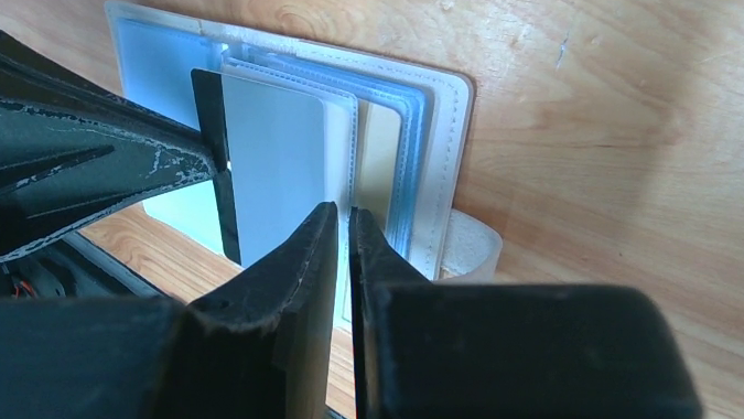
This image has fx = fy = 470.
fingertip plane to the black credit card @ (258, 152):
2.7 cm
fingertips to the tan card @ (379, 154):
2.3 cm
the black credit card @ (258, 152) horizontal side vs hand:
Left
